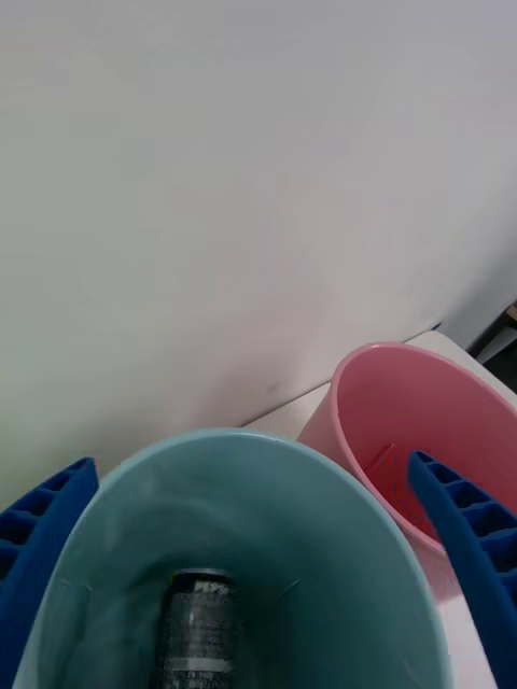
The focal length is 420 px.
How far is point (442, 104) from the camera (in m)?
0.326
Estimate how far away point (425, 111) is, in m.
0.318
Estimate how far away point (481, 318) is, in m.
1.060
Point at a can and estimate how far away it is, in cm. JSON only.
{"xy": [198, 630], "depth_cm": 27.1}
